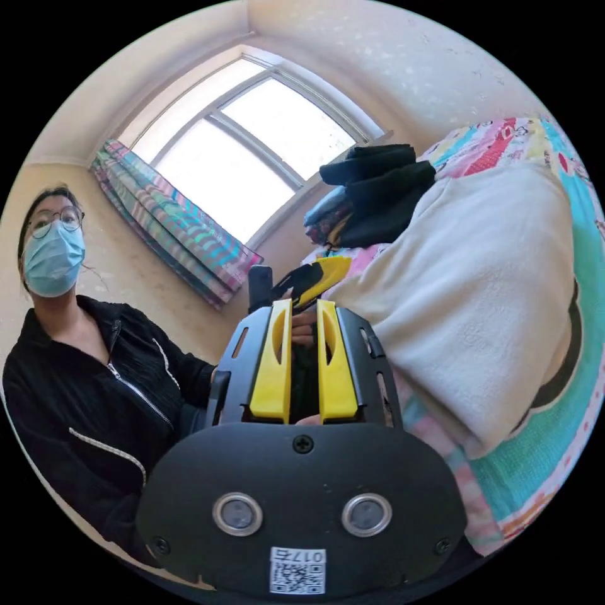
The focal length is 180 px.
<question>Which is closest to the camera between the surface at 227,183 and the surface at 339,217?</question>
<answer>the surface at 339,217</answer>
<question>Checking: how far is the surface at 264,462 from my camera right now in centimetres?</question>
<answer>3.9 cm</answer>
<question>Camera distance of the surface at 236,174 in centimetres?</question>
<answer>113.2 cm</answer>
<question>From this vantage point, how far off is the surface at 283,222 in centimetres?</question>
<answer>120.2 cm</answer>
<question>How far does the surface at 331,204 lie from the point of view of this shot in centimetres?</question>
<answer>57.5 cm</answer>
